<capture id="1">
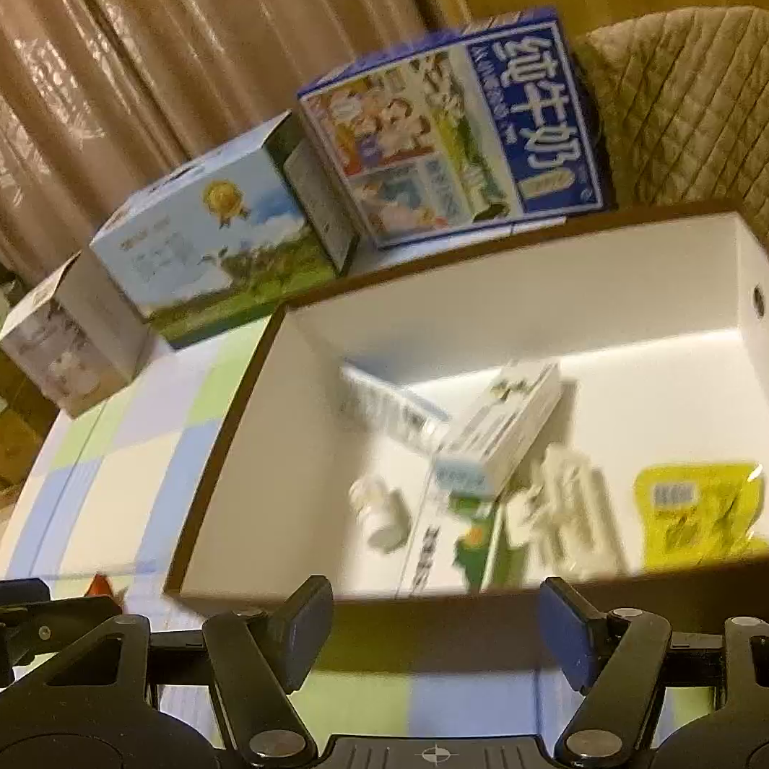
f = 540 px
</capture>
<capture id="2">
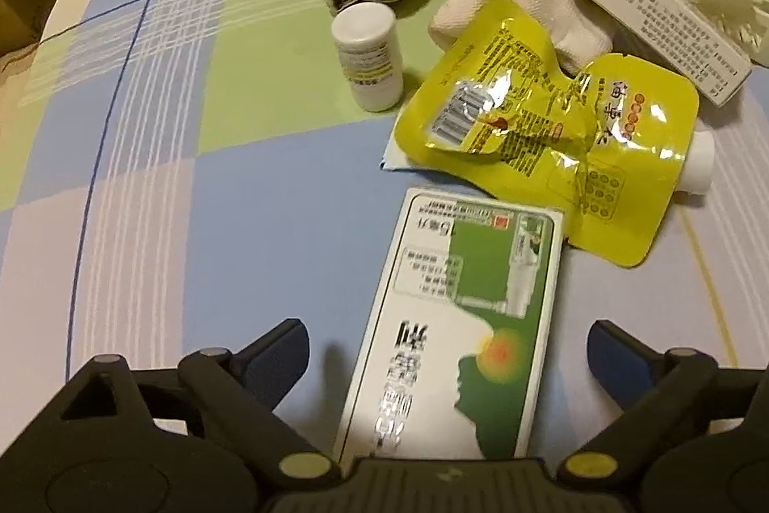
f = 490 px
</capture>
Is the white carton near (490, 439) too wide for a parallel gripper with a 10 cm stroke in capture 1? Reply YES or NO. NO
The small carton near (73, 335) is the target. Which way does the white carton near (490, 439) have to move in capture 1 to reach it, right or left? Left
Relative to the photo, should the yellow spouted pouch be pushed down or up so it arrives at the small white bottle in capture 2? Up
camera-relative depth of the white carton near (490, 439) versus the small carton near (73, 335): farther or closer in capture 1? Closer
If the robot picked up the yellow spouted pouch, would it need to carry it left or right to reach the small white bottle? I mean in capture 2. Left
